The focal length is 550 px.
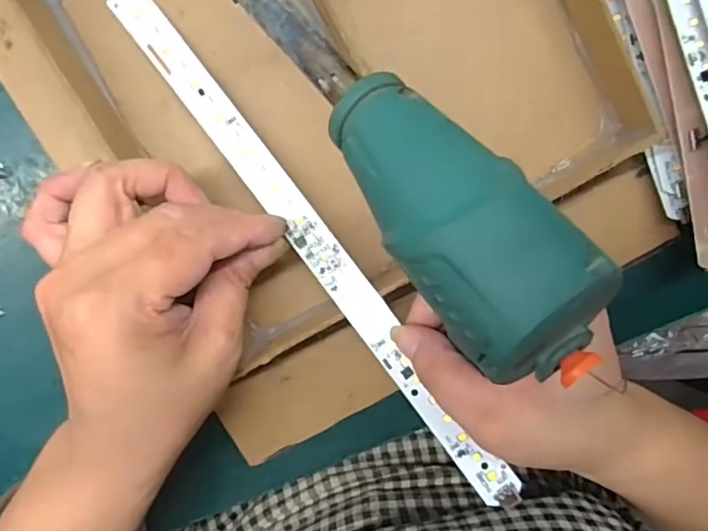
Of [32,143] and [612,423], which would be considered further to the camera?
[32,143]

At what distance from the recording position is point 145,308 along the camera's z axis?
0.200 m

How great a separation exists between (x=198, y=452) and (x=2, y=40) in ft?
0.717

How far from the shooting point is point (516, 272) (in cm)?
13.1

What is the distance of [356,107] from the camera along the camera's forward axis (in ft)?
0.513

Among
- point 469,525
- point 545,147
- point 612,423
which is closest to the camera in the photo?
point 612,423

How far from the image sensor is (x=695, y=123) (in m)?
0.237

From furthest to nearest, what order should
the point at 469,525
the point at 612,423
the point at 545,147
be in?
1. the point at 545,147
2. the point at 469,525
3. the point at 612,423

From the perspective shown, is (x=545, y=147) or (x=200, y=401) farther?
(x=545, y=147)

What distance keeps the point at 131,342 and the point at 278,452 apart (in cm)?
12.3

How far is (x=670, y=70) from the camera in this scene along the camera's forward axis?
0.240 meters

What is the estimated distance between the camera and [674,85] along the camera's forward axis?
0.241 meters

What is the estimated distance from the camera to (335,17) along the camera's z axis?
26.8 cm

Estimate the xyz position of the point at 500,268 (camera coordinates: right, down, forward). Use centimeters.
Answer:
(3.5, 0.1, 13.2)

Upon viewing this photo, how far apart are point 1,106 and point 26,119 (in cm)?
1.5

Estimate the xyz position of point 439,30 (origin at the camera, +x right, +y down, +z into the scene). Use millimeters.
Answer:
(42, -113, 270)

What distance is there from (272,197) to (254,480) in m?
0.152

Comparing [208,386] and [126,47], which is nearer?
[208,386]

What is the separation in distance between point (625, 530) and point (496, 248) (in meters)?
0.196

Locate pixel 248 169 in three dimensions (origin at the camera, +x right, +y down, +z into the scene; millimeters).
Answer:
(-48, -44, 259)

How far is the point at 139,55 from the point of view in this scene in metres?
0.269

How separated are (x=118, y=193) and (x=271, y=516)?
0.682 ft

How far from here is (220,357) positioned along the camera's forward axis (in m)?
0.227
